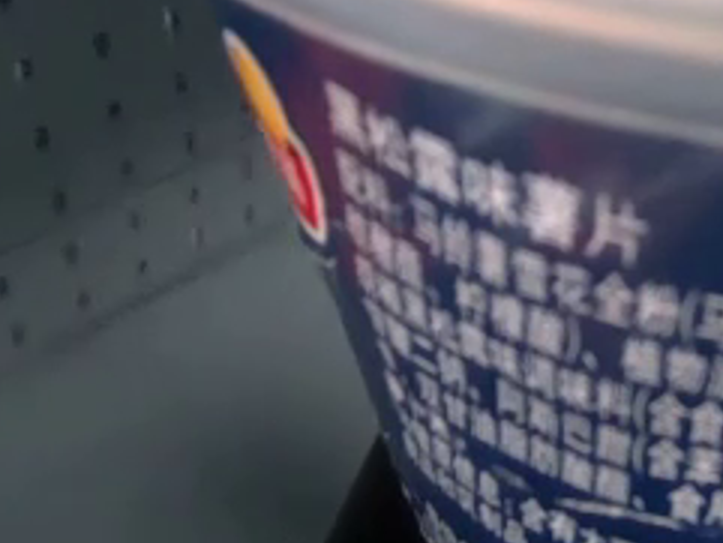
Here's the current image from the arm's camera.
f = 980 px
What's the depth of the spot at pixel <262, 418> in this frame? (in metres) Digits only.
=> 0.398
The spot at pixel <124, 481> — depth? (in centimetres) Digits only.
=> 37.6
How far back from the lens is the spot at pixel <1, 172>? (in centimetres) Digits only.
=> 33.2
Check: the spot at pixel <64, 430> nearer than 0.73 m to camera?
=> yes
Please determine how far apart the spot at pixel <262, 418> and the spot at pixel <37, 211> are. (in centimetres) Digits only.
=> 11.1
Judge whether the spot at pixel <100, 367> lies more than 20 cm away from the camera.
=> yes
